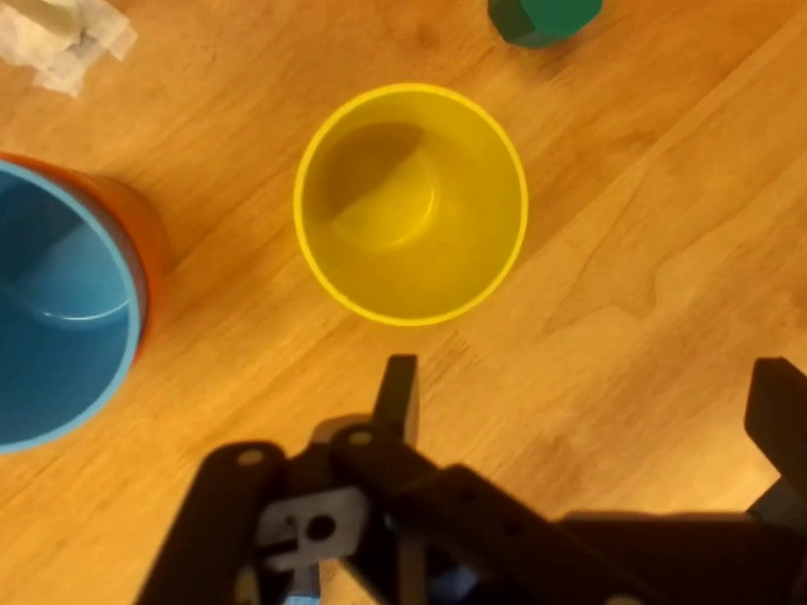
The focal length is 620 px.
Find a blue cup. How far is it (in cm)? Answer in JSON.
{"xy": [35, 280], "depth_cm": 23.4}
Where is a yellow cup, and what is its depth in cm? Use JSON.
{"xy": [408, 183], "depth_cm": 28.1}
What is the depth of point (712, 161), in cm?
32.2
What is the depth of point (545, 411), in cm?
33.3
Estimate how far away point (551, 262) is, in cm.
31.2
